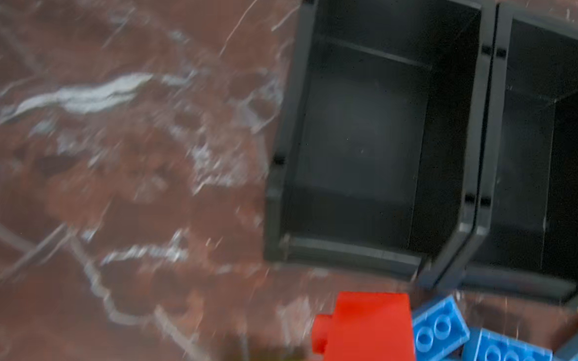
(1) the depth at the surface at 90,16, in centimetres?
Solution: That's 28.2 cm.
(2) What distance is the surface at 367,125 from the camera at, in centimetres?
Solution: Approximately 26.2 cm.
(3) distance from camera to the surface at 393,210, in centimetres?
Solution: I'd say 25.3 cm.
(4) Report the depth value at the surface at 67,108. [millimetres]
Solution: About 273 mm.
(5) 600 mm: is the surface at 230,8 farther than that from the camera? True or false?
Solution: False.
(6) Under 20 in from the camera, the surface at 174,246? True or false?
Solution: True.
